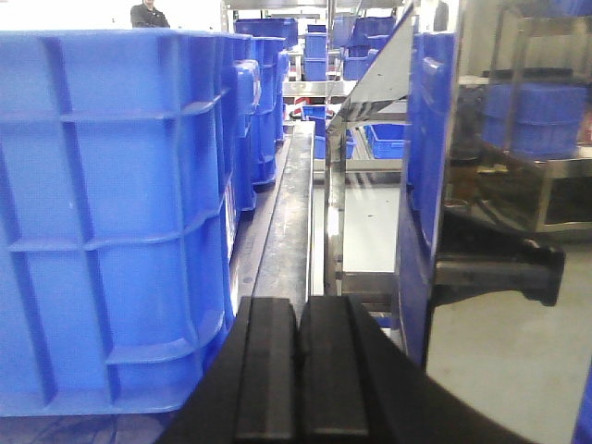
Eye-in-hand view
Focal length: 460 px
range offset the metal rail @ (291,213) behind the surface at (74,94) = 30 centimeters
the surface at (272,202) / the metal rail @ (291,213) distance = 5 centimeters
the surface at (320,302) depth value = 11 centimeters
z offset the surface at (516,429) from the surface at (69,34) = 3 centimeters
